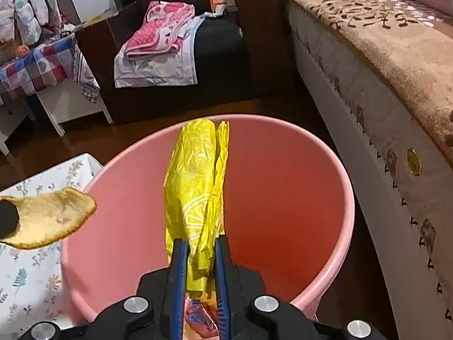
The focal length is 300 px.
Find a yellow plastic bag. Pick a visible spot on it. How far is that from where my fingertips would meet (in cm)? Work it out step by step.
Where the fingertips would meet: at (201, 252), depth ≈ 12.9 cm
Yellow plastic bag: at (198, 162), depth ≈ 14.8 cm
Ahead = object depth - fingertip depth = 14.8 - 12.9 = 1.9 cm
Right of the fingertips ≈ -0.1 cm
Down from the fingertips ≈ -3.9 cm
Distance = √(ahead² + right² + down²) = √(1.9² + (-0.1)² + (-3.9)²) = 4.3 cm
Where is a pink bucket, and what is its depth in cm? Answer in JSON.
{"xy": [289, 193], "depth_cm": 27.3}
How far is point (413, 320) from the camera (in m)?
0.350
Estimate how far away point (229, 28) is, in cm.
116.9
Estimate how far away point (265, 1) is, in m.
1.046
